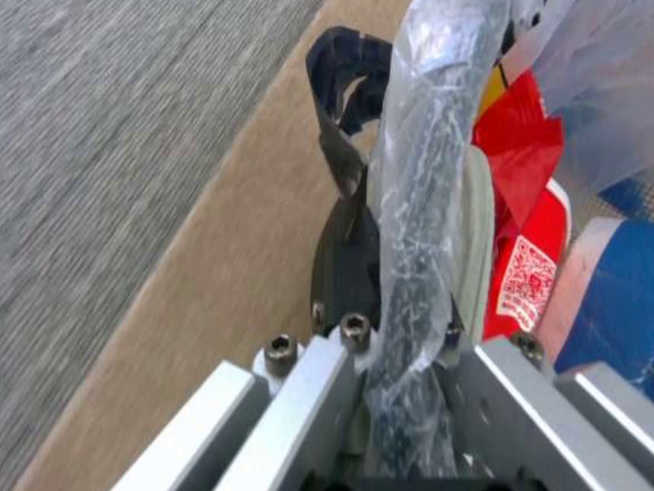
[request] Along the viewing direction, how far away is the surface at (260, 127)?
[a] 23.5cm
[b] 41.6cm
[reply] b
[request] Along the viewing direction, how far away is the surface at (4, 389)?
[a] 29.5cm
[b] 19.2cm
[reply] a
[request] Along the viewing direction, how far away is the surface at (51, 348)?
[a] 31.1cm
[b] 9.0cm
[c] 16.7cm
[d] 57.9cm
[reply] a
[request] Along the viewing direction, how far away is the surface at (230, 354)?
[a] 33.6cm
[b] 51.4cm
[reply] a
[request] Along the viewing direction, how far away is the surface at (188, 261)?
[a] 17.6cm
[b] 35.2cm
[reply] b
